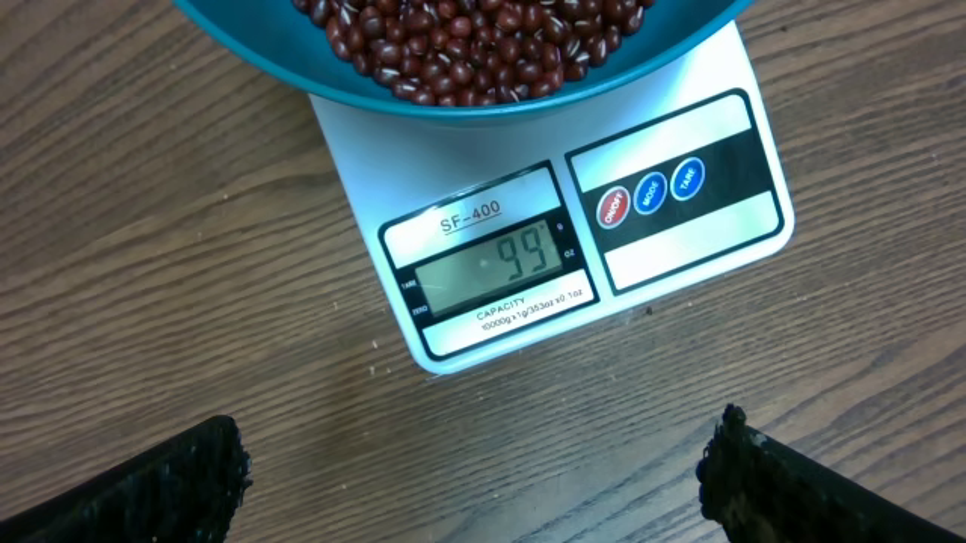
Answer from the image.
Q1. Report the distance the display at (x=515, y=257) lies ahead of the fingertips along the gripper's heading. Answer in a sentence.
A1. The fingertips would come level with the display at (x=515, y=257) after a forward move of 9.5 centimetres.

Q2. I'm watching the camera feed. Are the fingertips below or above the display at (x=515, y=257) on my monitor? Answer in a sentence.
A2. In the frame, the fingertips are below the display at (x=515, y=257).

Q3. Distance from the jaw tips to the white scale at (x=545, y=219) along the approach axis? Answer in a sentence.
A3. Counting only the direction the gripper points, the white scale at (x=545, y=219) is ahead of the jaw tips by 10.0 centimetres.

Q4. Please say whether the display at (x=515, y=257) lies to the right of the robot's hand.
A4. Yes

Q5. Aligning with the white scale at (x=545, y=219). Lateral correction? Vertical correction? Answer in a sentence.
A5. To line the gripper up with the white scale at (x=545, y=219), it should move 2.3 centimetres right and 1.0 centimetres up.

